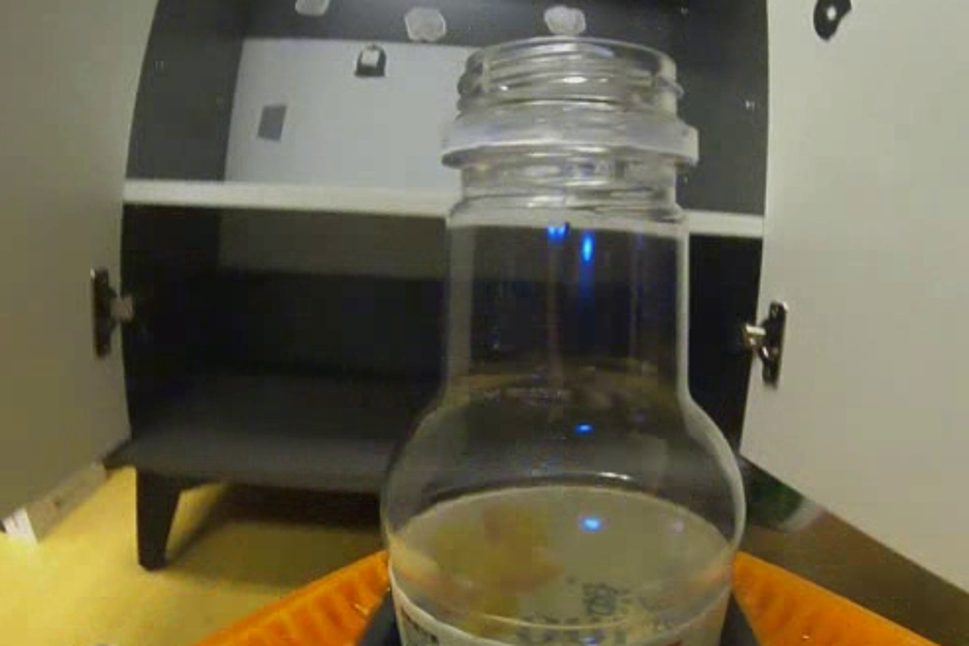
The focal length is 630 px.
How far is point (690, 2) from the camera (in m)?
0.615
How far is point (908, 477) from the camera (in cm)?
27.0
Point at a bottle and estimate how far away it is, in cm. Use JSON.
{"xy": [566, 503], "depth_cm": 8.3}
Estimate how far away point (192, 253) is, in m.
0.493
